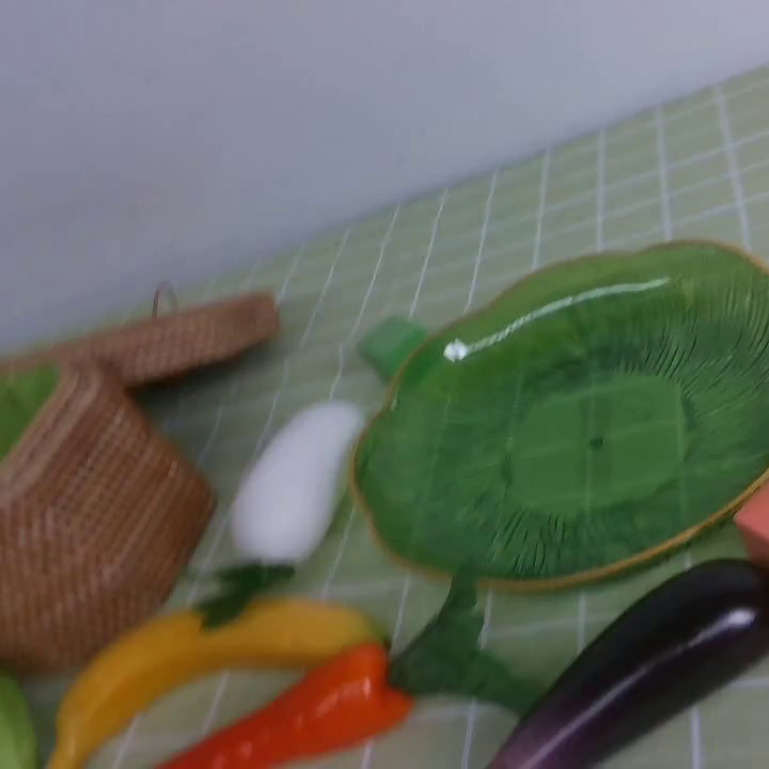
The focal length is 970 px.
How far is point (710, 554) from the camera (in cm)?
42.6
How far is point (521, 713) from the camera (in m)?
0.40
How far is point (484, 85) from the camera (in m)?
0.79
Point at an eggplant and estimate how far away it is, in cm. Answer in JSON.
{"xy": [701, 628], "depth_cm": 36.0}
